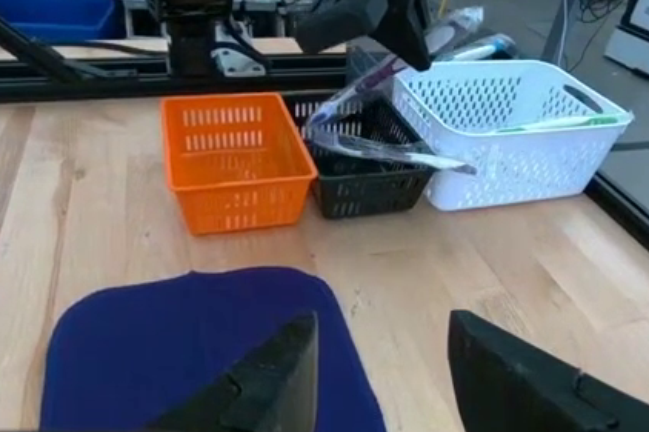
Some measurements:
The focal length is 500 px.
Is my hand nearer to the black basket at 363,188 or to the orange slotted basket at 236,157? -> The black basket
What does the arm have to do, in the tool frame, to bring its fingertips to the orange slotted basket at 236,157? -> Left 10.8 cm; down 3.6 cm; forward 39.7 cm
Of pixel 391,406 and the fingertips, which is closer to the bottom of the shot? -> Pixel 391,406
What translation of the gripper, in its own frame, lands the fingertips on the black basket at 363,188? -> Right 1.4 cm; down 4.5 cm; forward 30.7 cm
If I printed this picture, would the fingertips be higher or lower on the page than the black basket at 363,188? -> Lower
